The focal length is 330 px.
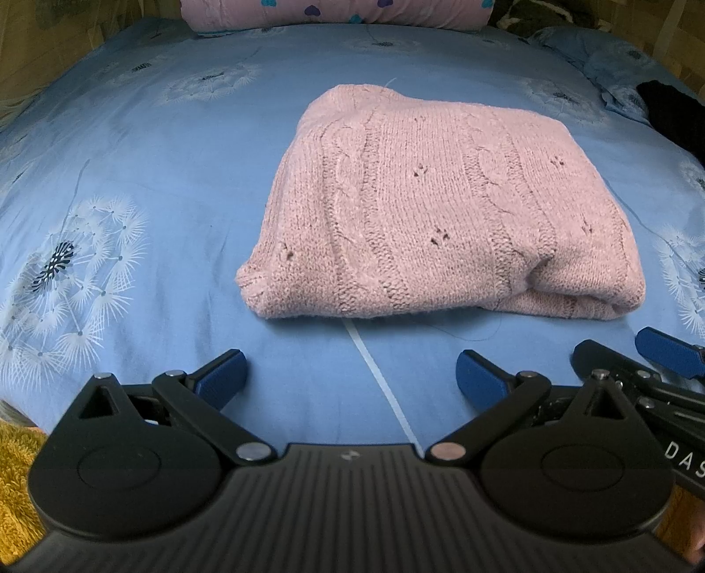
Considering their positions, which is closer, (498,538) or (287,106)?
(498,538)

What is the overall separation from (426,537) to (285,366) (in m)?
0.122

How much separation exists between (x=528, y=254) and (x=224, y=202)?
0.207m

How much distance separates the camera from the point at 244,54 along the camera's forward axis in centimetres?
52.6

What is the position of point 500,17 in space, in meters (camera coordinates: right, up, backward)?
(0.537, 0.943, -0.820)

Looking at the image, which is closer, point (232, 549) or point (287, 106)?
point (232, 549)

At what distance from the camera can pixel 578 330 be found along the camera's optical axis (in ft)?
0.517

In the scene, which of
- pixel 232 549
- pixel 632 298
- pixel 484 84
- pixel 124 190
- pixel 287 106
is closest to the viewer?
pixel 232 549

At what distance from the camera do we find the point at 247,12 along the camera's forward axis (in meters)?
0.630

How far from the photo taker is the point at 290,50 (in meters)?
0.523

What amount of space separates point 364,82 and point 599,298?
0.395 m

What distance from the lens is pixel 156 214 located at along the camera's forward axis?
226 millimetres

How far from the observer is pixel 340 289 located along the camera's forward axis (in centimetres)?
14.4

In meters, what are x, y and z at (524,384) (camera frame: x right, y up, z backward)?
(0.052, -0.032, -0.086)

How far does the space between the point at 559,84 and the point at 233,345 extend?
697 mm

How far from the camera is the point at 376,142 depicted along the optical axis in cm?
18.1

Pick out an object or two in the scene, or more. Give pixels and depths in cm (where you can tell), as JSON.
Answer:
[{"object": "pink cable-knit sweater", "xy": [441, 212]}, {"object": "blue dandelion-print bedsheet", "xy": [176, 185], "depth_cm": 25.0}]

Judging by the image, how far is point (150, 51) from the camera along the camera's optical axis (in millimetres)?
695
